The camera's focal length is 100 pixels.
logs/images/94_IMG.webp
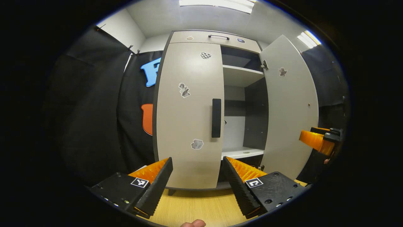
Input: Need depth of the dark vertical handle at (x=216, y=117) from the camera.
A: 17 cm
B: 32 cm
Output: B
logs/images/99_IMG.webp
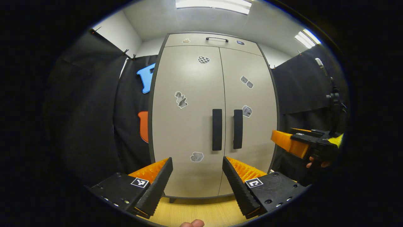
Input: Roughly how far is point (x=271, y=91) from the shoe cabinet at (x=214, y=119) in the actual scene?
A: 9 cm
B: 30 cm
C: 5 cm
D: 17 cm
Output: B
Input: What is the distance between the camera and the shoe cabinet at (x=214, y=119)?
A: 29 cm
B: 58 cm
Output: A
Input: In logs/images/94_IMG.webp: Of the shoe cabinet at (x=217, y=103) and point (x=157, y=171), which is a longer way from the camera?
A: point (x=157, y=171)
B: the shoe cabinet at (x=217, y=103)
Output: B
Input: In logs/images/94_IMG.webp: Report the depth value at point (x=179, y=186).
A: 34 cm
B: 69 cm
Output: A
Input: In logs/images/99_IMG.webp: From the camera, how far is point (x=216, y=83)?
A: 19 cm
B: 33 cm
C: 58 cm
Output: B
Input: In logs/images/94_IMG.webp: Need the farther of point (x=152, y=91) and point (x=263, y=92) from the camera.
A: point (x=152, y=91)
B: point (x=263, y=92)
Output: A
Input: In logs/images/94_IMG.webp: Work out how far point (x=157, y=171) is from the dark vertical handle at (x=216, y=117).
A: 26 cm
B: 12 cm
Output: A
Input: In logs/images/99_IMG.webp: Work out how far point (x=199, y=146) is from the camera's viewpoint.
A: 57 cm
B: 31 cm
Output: B
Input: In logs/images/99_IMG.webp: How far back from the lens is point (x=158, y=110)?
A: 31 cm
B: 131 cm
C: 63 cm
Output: A
